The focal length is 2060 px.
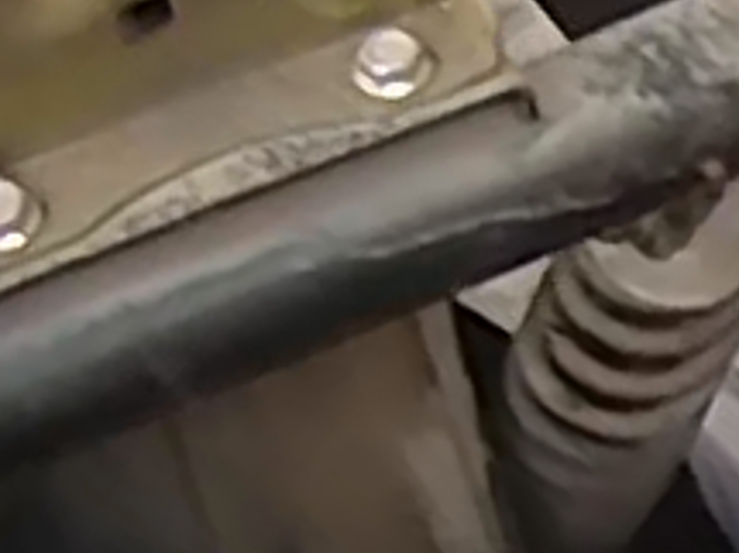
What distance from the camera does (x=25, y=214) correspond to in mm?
328

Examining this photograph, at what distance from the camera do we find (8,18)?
12.60 inches

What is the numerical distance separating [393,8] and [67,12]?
0.195 ft

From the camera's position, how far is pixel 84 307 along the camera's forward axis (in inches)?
13.15

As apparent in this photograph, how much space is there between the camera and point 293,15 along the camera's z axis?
34.5 centimetres

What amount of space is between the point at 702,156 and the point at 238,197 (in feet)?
0.277

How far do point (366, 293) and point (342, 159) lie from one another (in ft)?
0.081

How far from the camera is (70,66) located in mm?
331

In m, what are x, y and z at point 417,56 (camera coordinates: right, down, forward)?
(0.008, -0.036, 0.341)

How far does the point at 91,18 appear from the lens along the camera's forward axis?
0.327 meters

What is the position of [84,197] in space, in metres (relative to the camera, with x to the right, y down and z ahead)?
(-0.046, -0.013, 0.334)

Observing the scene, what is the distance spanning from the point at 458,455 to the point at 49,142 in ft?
0.625

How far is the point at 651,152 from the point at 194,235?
81 mm

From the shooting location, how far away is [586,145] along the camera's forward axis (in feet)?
1.162

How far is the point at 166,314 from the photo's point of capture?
340 mm

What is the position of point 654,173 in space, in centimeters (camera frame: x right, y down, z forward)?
(4.9, -1.8, 35.8)

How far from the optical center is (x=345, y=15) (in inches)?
13.77

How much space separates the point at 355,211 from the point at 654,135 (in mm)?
55
